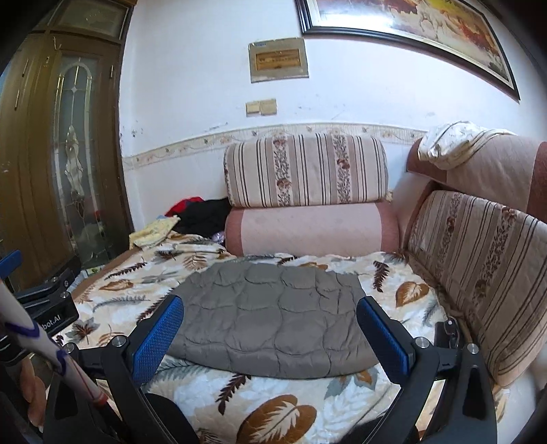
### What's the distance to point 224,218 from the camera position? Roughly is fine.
Approximately 106 cm.

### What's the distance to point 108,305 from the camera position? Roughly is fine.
Approximately 55 cm.

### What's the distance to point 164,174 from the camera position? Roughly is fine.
Approximately 123 cm.

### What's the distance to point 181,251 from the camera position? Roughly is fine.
Approximately 92 cm.

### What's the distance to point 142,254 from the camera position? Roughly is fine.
Approximately 90 cm.

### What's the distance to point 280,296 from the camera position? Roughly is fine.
Approximately 47 cm.

